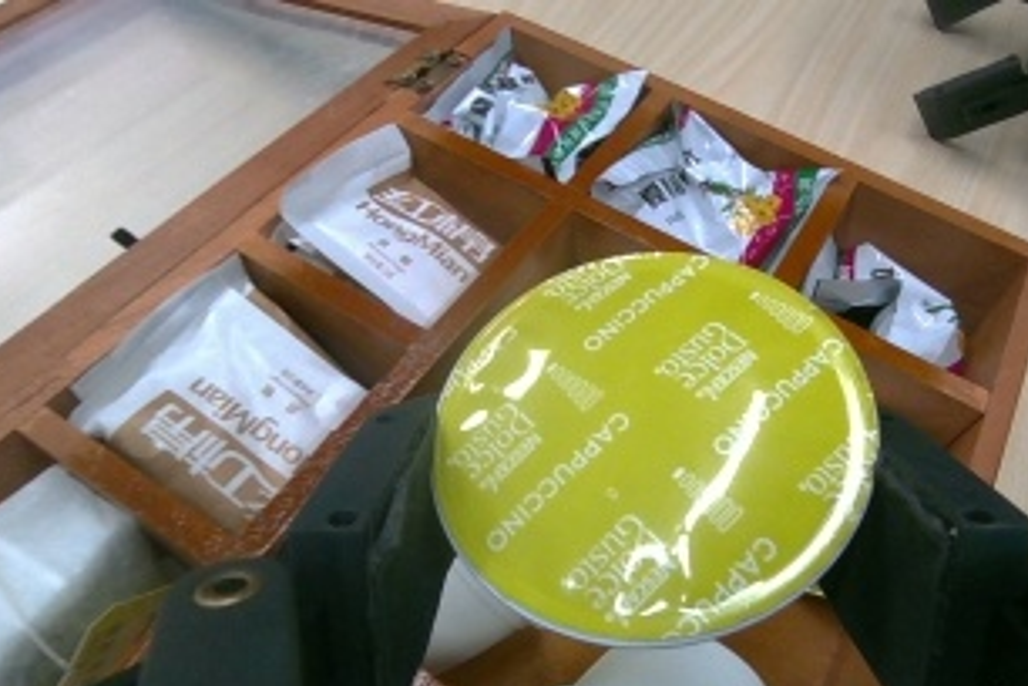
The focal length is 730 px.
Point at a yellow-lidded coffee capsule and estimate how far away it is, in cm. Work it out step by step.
Location: (660, 432)
Opposite edges: (438, 448), (875, 448)
Apparent size = 875 - 438 = 437 px
Physical size ≈ 5.3 cm
Depth = focal length · physical size / apparent size = 730 · 5.3 / 437 = 8.9 cm
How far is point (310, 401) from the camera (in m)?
0.18
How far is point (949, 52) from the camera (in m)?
0.36
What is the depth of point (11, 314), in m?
0.23
